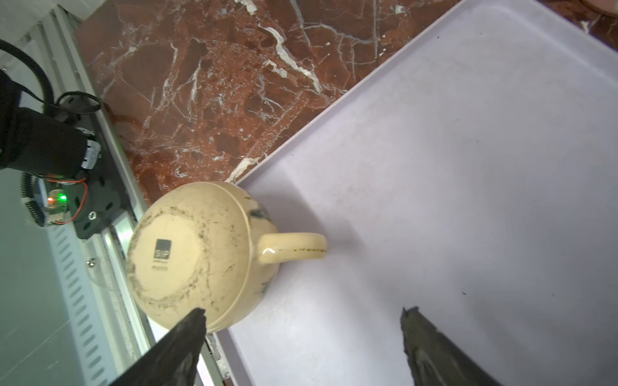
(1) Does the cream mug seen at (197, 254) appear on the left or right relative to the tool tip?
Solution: Left.
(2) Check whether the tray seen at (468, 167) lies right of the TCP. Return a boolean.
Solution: True
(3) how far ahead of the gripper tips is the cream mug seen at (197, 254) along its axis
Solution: 3.4 cm.
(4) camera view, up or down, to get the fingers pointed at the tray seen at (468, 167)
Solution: Up.
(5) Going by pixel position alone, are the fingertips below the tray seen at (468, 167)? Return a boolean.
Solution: True.
